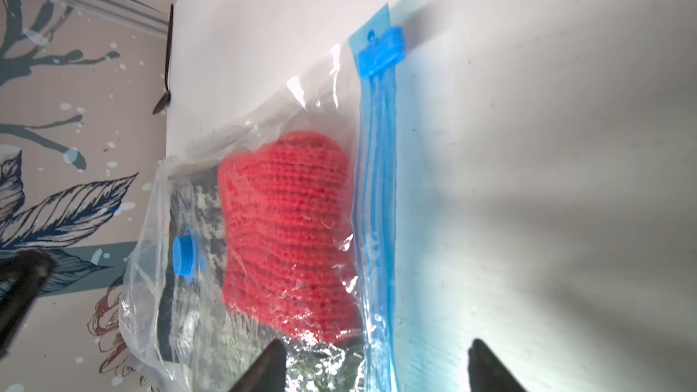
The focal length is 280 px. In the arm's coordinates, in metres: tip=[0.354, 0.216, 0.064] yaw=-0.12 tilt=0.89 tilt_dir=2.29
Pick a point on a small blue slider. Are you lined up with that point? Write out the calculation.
Small blue slider: at (382, 54)
Going straight down, the gripper lands at: (447, 315)
Offset right in the image ≈ -0.015 m
Offset up in the image ≈ 0.115 m
Image right, in the arm's axes = (cos(yaw), sin(yaw)) = (cos(-0.12), sin(-0.12)) = (0.993, -0.120)
Image up, in the arm's axes = (-sin(yaw), cos(yaw)) = (0.120, 0.993)
Move = offset right · image right + offset up · image up = -0.015 · (0.993, -0.120) + 0.115 · (0.120, 0.993) = (-0.001, 0.116) m
New position = tip + move = (0.354, 0.216) + (-0.001, 0.116) = (0.353, 0.332) m
Distance to move = √((-0.001)² + 0.116²) = 0.116 m
Lined up (within 0.02 m)? 0.116 ≥ 0.02, so no
